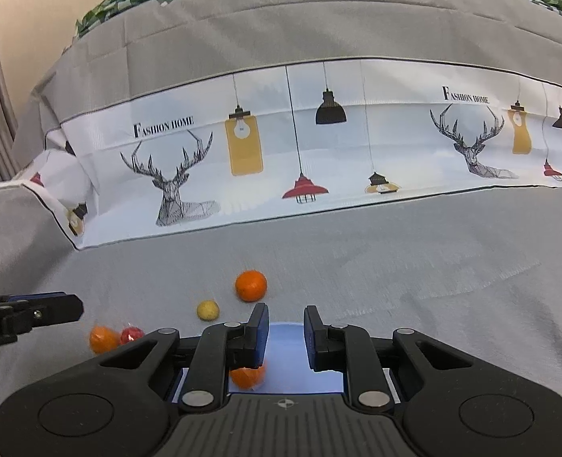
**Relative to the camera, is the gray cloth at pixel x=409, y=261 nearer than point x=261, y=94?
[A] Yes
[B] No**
[A]

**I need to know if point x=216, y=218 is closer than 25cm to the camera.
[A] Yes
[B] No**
[B]

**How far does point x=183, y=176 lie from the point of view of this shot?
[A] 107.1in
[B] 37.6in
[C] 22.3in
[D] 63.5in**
[C]

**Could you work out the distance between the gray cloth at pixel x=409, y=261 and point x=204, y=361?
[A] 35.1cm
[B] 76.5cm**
[A]

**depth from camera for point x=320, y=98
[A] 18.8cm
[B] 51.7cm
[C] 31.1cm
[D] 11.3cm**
[B]

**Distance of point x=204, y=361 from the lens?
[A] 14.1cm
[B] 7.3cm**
[B]

